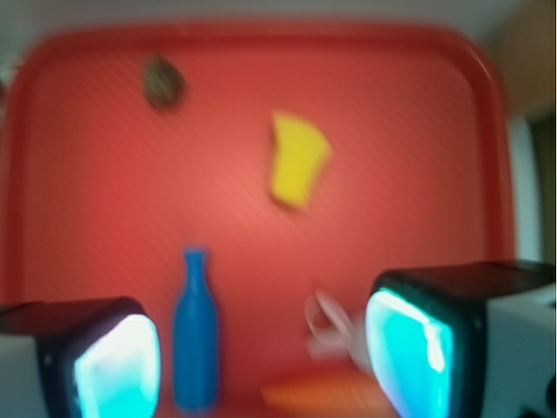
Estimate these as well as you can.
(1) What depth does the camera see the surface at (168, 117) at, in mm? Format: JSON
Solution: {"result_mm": 231}
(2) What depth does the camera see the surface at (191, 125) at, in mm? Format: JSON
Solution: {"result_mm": 230}
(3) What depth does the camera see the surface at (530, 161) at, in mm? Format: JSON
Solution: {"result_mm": 225}
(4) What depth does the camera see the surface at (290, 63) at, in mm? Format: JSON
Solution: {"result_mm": 232}
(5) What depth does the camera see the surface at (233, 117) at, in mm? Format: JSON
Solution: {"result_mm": 230}
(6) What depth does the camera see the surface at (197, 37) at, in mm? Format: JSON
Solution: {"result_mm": 227}
